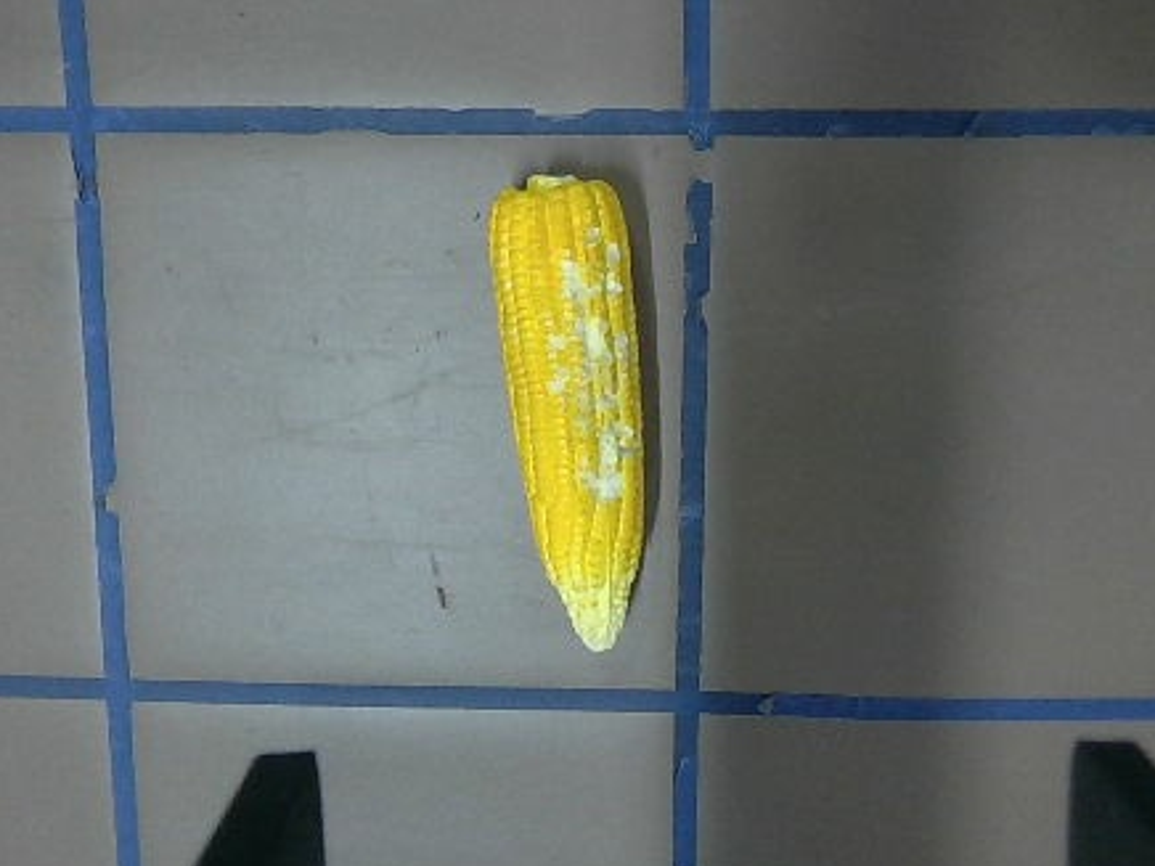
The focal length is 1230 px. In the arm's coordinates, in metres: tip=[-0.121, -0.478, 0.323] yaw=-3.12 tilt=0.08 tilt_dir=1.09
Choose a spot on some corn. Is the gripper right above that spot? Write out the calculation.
Corn: pixel (557, 231)
Where the gripper would land: (655, 331)
Offset right in the picture ≈ -0.036 m
Offset up in the picture ≈ 0.043 m
Picture right, in the arm's axes = (cos(yaw), sin(yaw)) = (cos(-3.12), sin(-3.12)) = (-1.000, -0.022)
Picture up, in the arm's axes = (-sin(yaw), cos(yaw)) = (0.022, -1.000)
Move = offset right * picture right + offset up * picture up = -0.036 * (-1.000, -0.022) + 0.043 * (0.022, -1.000) = (0.037, -0.042) m
Goal = tip + move = (-0.121, -0.478) + (0.037, -0.042) = (-0.084, -0.520) m
Length of the move = sqrt(0.037^2 + (-0.042)^2) = 0.056 m
Lined up (within 0.02 m)? 0.056 >= 0.02, so no
